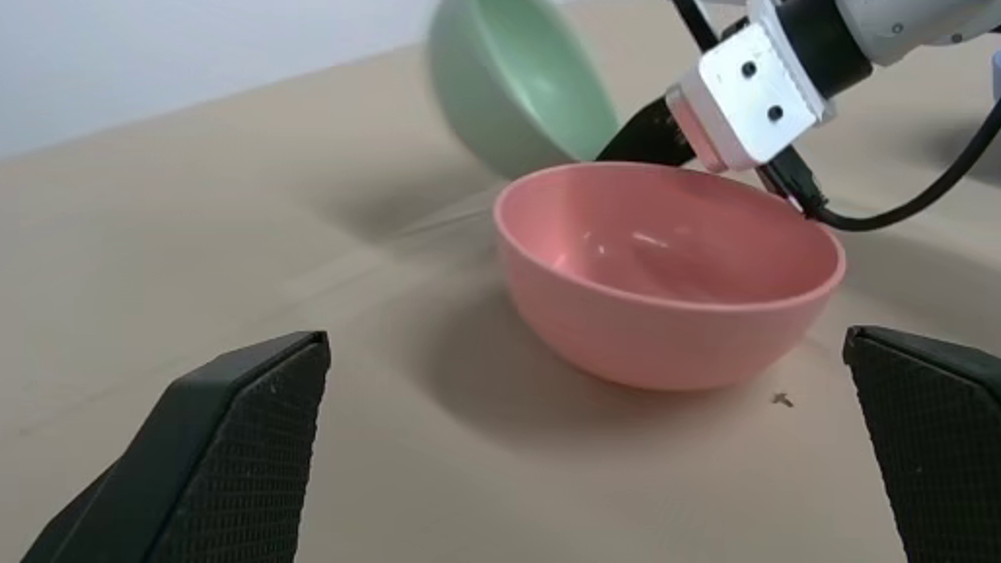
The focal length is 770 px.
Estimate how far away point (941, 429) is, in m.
0.080
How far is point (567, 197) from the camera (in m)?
0.345
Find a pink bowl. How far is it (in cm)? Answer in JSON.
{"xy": [670, 279], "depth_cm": 34.7}
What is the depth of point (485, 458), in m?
0.273
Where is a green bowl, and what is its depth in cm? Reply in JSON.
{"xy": [515, 110], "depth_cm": 35.4}
